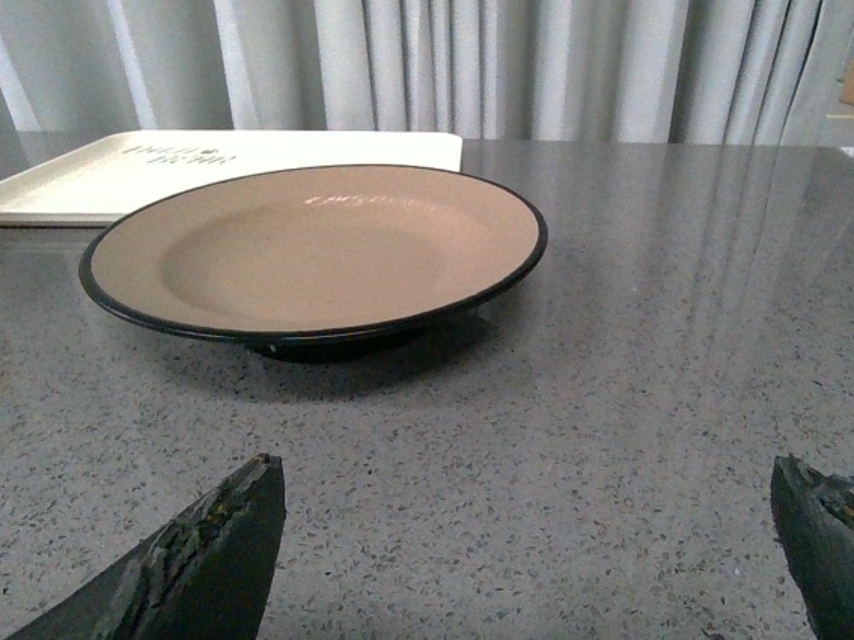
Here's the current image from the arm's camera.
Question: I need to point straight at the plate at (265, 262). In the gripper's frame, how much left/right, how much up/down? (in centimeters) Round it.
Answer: Left 12 cm, down 6 cm

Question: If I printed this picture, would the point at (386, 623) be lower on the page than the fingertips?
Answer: Yes

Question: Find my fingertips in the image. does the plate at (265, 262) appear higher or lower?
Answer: Higher

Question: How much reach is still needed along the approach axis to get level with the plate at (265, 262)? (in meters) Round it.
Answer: Approximately 0.24 m

